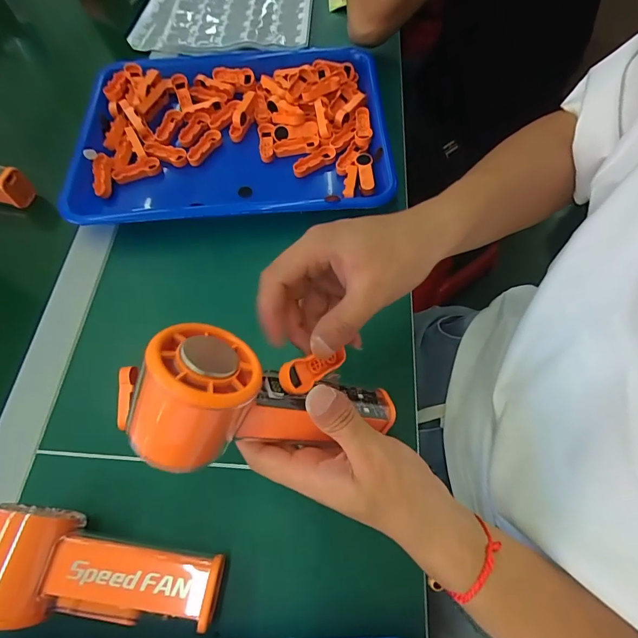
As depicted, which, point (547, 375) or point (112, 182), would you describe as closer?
point (547, 375)

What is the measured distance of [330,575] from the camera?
10.43 inches

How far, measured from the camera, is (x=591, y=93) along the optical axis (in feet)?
0.900

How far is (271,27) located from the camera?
505 mm

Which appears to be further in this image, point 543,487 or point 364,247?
point 543,487

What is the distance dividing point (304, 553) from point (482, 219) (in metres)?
0.261

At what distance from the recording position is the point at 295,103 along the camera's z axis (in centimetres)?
43.7

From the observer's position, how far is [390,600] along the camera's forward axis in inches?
10.14

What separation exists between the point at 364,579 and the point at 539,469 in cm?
13.9

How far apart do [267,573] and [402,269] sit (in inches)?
8.75

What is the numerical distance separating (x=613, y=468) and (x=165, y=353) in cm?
24.7

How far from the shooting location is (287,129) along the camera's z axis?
42.2 cm

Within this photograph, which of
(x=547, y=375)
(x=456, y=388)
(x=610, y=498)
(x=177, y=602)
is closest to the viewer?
(x=610, y=498)

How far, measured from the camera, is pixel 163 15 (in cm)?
53.5

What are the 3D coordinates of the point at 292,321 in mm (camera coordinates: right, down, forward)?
(-16, 2, 237)

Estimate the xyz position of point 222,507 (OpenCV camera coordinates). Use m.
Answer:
(-0.071, 0.138, 0.283)

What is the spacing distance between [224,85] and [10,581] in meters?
0.490

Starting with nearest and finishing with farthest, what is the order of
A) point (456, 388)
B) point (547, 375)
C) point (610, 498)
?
point (610, 498)
point (547, 375)
point (456, 388)

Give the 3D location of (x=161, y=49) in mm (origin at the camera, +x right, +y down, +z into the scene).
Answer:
(-207, -355, 506)

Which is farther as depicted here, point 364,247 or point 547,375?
point 547,375

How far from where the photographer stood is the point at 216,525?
0.276m

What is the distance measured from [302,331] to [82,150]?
331 mm

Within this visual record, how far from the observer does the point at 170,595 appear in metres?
0.233
